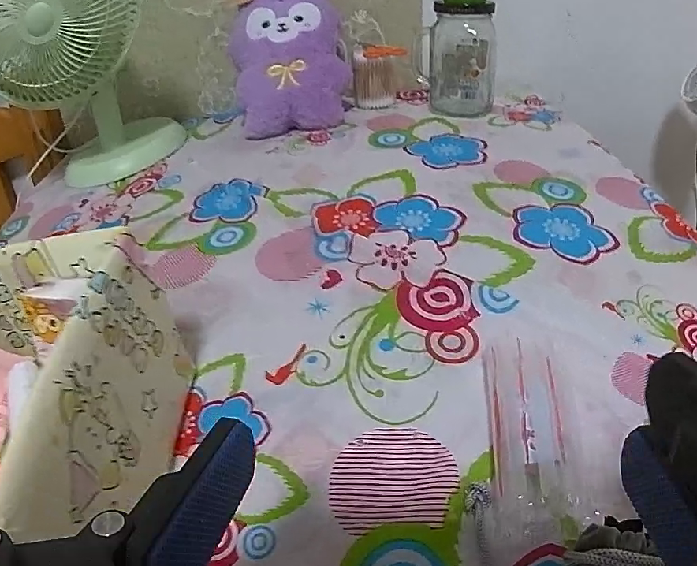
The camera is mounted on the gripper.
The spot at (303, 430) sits 229 mm from the camera.
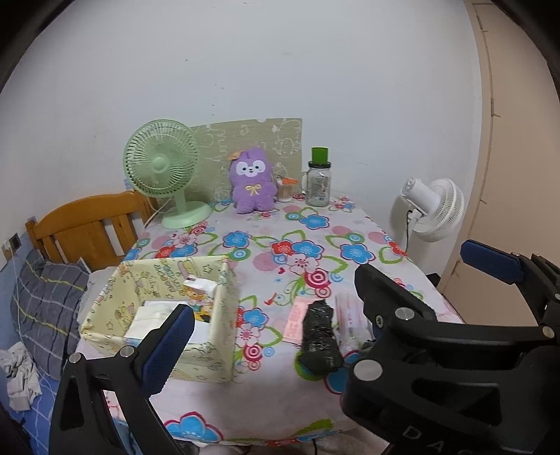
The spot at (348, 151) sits 735 mm from the camera.
